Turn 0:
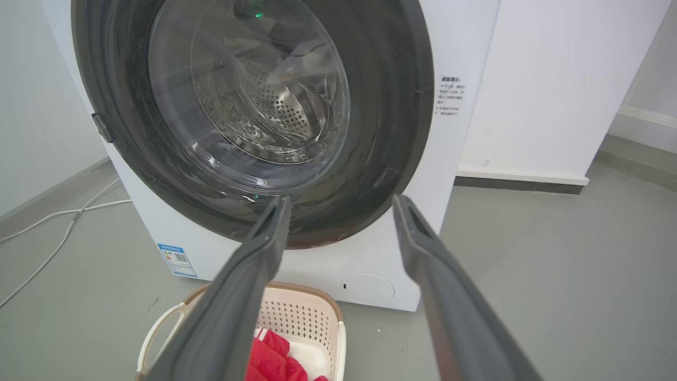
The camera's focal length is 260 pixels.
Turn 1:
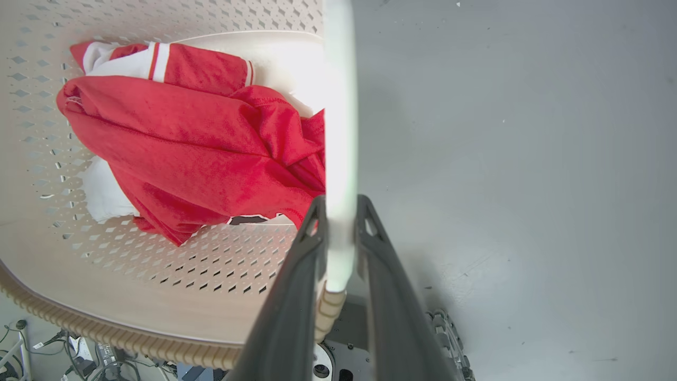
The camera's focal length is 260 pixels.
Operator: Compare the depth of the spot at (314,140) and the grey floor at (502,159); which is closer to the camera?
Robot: The spot at (314,140).
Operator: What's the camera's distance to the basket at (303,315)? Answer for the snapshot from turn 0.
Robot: Approx. 52.2 centimetres.
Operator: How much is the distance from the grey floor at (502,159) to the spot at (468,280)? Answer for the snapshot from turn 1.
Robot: Approx. 22.0 centimetres.
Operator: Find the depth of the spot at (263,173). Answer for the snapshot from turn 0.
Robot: Approx. 45.2 centimetres.
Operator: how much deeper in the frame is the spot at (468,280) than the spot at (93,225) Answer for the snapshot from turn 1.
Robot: Approx. 23.3 centimetres.
